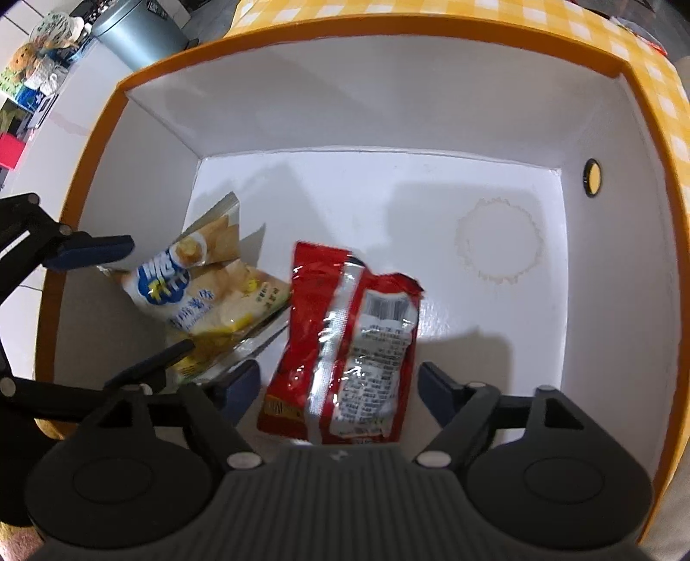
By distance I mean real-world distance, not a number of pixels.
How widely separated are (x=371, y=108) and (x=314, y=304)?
12.0 centimetres

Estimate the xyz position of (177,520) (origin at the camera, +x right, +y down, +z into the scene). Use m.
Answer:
(-0.026, 0.037, 0.037)

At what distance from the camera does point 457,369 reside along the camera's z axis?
0.597 ft

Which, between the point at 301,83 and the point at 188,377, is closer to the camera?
the point at 301,83

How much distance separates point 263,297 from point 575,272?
19.3 centimetres

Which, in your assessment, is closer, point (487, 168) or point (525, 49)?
point (525, 49)

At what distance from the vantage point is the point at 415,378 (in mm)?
184

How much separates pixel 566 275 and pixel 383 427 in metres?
0.150

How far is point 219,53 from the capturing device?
12.7 centimetres

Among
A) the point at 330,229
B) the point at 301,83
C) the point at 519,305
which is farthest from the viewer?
the point at 330,229

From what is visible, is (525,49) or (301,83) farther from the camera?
(301,83)

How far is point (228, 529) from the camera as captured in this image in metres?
0.037

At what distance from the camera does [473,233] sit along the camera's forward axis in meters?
0.192

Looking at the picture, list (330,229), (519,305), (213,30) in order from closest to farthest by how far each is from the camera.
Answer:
1. (519,305)
2. (330,229)
3. (213,30)

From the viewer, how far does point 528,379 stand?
0.558 feet

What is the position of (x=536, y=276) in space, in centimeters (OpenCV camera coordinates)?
(12.4, -0.9, 17.8)

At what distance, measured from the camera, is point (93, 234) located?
156 mm

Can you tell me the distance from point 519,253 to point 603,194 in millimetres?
70

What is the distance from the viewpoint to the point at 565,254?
17.5 cm

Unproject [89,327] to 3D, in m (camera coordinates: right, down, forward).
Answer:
(-0.158, 0.023, 0.157)

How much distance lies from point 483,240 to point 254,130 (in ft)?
0.565

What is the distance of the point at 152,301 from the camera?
0.156 m

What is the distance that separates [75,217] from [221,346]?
0.123m
